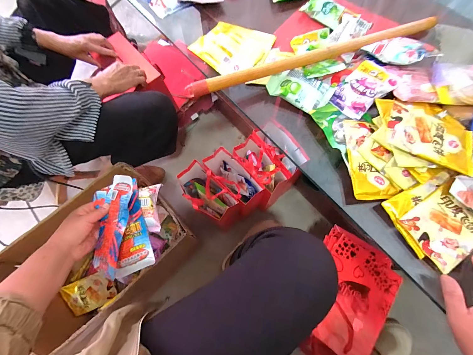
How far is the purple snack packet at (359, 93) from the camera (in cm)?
47.6
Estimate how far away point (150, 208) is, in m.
0.488
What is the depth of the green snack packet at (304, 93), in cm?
48.4
